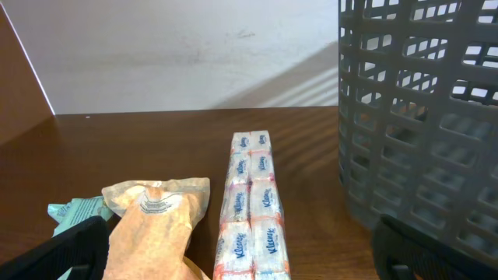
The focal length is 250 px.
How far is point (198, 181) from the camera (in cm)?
37.8
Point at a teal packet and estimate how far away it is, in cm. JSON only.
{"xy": [72, 214], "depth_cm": 29.0}
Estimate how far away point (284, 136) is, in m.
0.497
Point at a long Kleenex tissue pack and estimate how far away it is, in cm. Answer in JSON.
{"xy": [253, 210], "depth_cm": 24.4}
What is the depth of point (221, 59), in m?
0.581
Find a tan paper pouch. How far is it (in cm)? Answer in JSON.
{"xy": [152, 229], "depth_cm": 28.7}
